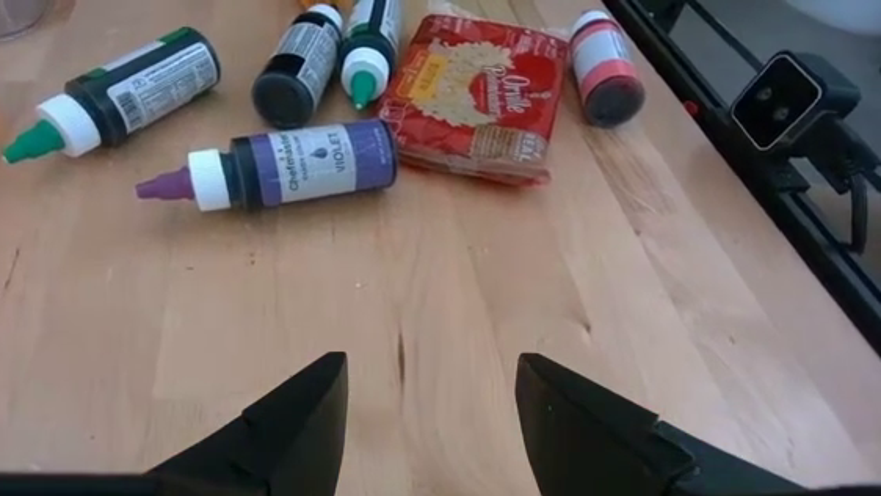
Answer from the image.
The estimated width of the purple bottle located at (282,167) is 3.1 centimetres.
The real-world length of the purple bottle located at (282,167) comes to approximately 11.8 centimetres.
